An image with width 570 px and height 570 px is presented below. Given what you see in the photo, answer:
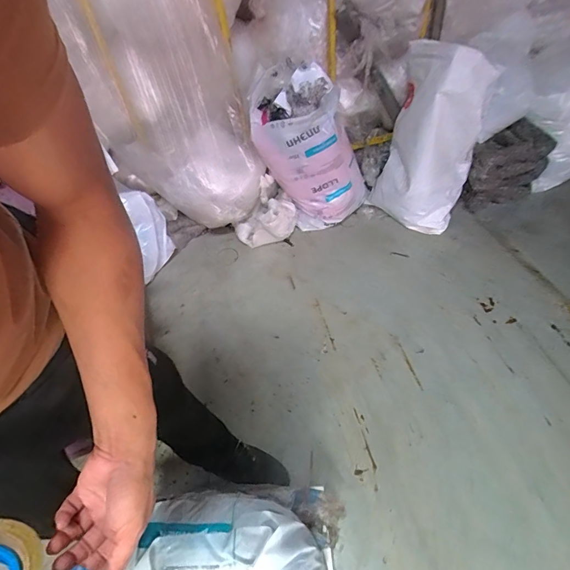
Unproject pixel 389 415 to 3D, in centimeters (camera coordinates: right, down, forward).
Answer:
(35.0, 43.7, 124.1)

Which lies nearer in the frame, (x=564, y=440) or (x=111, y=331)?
(x=111, y=331)

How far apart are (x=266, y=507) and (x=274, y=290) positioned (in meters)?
1.10

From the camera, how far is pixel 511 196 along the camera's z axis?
5.951ft

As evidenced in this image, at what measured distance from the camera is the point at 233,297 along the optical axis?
5.256 feet

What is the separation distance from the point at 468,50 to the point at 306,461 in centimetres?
147.2

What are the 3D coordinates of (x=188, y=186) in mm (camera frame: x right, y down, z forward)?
(-387, -391, 1480)

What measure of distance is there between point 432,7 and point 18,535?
1853 mm

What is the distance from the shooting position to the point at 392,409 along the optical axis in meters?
1.25

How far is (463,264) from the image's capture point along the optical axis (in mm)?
1626

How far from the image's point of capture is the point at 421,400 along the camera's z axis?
126.5cm

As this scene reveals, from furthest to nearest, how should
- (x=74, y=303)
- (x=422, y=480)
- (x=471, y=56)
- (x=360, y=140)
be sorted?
(x=360, y=140), (x=471, y=56), (x=422, y=480), (x=74, y=303)

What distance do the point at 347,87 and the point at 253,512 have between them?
177.9 centimetres

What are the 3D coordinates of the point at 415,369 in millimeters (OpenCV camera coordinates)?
(470, 302, 1329)

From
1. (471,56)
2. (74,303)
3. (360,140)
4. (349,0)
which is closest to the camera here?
(74,303)

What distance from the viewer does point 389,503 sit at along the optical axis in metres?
1.11

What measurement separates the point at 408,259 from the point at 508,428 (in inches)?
29.35

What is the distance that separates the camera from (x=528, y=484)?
108.8 cm

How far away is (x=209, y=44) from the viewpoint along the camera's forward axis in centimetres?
129.9

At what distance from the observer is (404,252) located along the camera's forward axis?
65.53 inches

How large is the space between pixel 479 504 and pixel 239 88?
5.323 feet

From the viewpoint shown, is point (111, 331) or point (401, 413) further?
point (401, 413)

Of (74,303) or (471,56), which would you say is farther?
(471,56)
